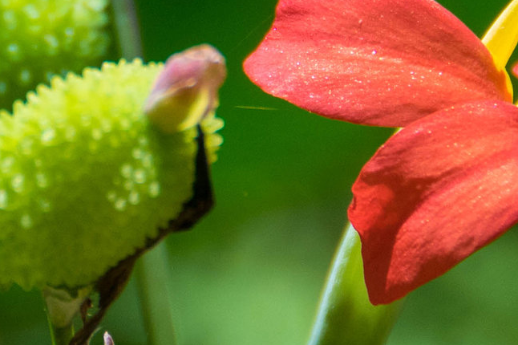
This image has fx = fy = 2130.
The red flower at (482, 125) has a depth from the camera of 15.6 cm.
In the real scene, the red petal at (370, 53) and the red flower at (482, 125) are separated by 1.0 cm, point to point.
Measured from the camera, the red petal at (370, 53) is 15.6 cm away.
